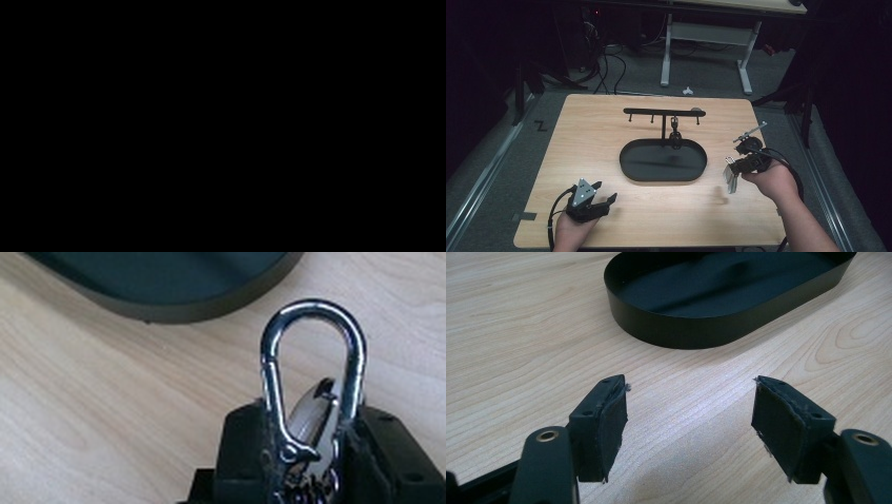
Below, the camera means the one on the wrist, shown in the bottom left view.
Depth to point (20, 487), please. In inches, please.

Approx. 9.3 inches.

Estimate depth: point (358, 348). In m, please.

Approx. 0.098 meters.

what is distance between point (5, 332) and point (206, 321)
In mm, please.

Approx. 99 millimeters.

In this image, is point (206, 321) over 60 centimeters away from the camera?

Nope.

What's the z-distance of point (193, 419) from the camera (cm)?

Approx. 23.5 centimeters.

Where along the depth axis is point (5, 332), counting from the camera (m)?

Approx. 0.250 meters.

